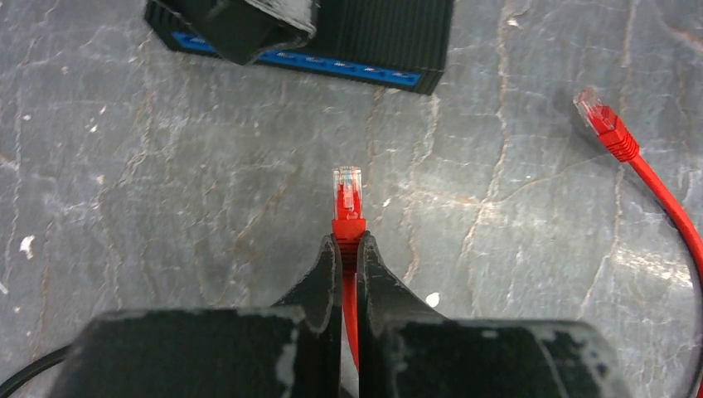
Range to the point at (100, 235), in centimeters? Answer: 17.7 cm
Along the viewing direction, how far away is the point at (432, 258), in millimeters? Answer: 186 mm
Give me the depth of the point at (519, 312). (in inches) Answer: 7.3 in
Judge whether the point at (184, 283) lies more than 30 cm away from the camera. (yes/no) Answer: No
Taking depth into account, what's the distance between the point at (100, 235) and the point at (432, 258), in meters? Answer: 0.167 m
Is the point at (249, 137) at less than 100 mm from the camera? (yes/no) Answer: No
